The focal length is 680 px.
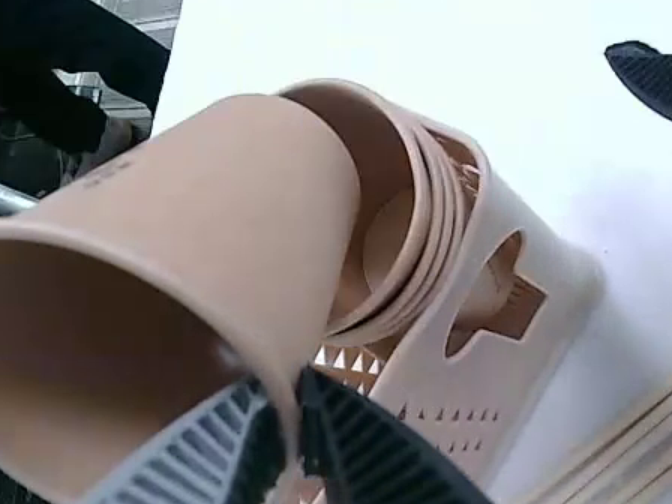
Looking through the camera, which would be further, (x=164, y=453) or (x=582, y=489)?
(x=582, y=489)

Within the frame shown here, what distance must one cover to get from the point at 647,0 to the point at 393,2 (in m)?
0.13

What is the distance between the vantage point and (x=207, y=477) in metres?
0.10

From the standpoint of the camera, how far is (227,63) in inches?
17.33

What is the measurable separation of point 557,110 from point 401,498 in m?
0.27

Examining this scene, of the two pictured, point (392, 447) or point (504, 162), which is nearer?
point (392, 447)

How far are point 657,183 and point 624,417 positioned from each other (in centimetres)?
10.1

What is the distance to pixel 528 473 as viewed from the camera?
1.016 ft

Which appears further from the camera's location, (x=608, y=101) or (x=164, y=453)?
(x=608, y=101)

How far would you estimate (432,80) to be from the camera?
1.190 feet

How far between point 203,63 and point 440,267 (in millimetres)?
312

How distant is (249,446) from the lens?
0.11 meters

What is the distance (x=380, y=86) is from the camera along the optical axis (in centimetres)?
38.0

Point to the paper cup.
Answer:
[134,309]

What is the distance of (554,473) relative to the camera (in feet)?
1.00

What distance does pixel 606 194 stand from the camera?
31.1 cm

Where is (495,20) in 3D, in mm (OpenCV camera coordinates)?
(81, -117, 350)

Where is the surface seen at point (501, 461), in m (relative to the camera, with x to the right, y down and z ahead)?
(0.076, 0.096, 0.315)
